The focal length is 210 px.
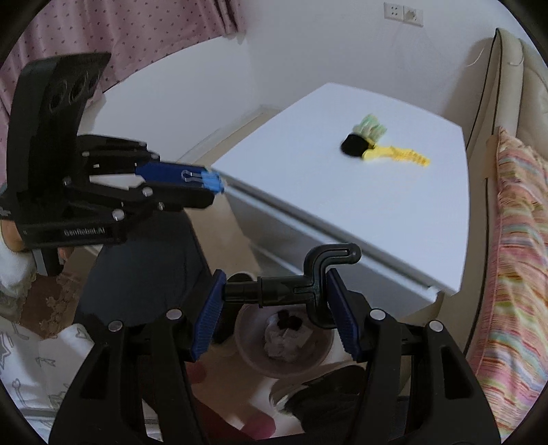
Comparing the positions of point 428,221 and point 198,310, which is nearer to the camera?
point 198,310

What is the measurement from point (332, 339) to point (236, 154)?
1.269ft

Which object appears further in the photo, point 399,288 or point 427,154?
point 427,154

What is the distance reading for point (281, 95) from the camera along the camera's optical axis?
1163 millimetres

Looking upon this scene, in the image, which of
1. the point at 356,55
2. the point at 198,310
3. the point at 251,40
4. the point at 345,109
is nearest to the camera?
the point at 198,310

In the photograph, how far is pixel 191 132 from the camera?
1.058 metres

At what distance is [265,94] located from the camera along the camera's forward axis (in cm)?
123.0

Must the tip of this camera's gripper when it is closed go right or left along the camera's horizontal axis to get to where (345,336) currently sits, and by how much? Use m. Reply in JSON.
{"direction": "right", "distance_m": 0.029}

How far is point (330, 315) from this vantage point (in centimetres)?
10.7

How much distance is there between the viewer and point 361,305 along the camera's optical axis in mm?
83

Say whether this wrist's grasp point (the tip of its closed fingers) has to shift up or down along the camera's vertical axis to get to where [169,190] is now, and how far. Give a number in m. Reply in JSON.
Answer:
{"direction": "up", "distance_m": 0.057}

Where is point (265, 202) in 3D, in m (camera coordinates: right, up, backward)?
(-0.012, 0.027, -0.288)

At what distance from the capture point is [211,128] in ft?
3.771

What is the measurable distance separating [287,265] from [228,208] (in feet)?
1.835

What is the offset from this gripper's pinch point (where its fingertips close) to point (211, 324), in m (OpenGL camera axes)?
(-0.030, -0.010, 0.045)

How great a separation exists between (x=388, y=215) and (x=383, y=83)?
36.04 inches

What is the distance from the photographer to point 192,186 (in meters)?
0.137

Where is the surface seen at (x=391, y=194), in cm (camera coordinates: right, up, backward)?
(13.6, 3.2, -21.8)

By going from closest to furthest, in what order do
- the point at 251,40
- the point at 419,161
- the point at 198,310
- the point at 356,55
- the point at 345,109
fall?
the point at 198,310 → the point at 419,161 → the point at 345,109 → the point at 356,55 → the point at 251,40

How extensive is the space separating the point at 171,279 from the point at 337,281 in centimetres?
23.7

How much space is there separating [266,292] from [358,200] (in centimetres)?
16.1

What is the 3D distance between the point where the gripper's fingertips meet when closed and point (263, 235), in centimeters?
23.8

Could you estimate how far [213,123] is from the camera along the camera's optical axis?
1141 millimetres

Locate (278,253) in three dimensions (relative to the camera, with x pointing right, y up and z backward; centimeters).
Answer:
(0.9, -5.9, -39.0)

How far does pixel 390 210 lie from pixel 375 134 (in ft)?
0.418

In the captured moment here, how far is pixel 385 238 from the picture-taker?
0.620 ft

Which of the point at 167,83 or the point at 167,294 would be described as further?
the point at 167,83
